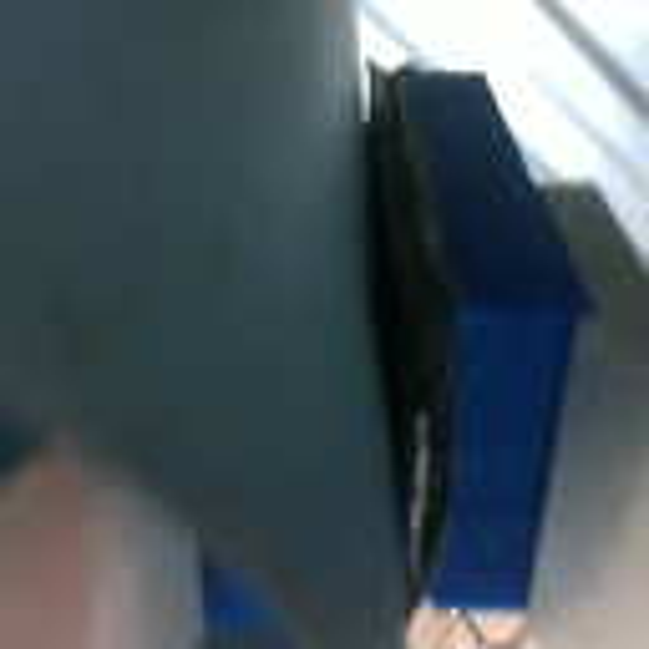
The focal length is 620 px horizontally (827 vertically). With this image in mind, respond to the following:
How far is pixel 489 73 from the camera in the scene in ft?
0.785

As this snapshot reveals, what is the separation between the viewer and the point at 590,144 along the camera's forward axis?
0.844ft

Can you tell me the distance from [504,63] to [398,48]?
4.2cm

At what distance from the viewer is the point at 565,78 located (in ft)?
0.805

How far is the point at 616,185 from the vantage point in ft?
0.875

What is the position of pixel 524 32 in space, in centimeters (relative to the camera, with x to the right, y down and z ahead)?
(7.4, -8.1, 23.6)

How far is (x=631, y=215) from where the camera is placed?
274 mm

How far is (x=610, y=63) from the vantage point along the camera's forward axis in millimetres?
245

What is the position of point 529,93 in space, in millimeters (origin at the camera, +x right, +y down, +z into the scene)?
(80, -67, 246)

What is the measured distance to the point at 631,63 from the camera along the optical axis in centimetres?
24.6

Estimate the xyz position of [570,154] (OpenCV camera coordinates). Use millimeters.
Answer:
(99, -51, 256)

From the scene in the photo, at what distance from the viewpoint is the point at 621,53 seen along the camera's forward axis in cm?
24.3

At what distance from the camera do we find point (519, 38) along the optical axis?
236mm
